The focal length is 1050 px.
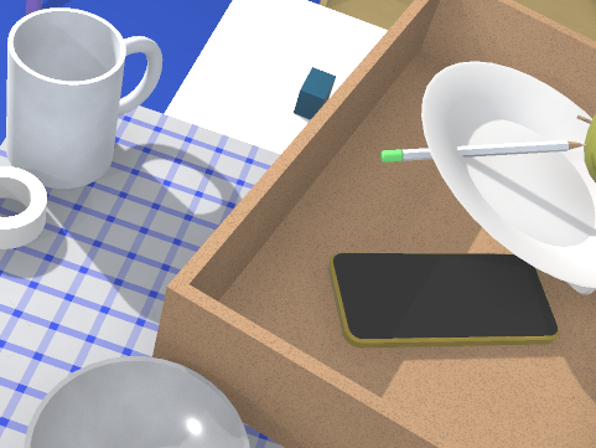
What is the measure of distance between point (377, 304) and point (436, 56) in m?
0.27

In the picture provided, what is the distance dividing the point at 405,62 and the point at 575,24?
134.7cm

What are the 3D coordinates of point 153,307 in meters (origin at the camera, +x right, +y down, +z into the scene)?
(-0.086, 0.049, 0.624)

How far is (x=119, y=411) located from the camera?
565 mm

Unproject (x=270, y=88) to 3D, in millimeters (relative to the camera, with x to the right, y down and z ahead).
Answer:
(-20, -99, 774)

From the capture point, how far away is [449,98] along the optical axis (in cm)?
70.1

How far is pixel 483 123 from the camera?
72.0 cm

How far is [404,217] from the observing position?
2.340 feet

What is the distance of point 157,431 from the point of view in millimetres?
567

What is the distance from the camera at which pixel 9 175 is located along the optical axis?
64.1 cm

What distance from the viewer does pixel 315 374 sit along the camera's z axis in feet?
1.73

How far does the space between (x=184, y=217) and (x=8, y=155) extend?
11.9cm

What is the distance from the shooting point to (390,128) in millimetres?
769
